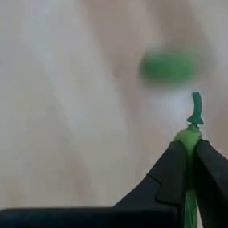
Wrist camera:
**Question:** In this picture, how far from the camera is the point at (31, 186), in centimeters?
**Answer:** Its depth is about 19.2 centimeters.

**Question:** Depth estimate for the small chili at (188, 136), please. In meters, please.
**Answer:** Roughly 0.104 meters from the viewpoint.

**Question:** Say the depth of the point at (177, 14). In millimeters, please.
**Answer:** Its depth is about 197 millimeters.

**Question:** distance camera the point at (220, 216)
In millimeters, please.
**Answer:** I'd say 64 millimeters.

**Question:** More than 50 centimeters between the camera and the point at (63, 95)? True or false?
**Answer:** false

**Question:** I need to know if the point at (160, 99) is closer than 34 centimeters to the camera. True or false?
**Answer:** true

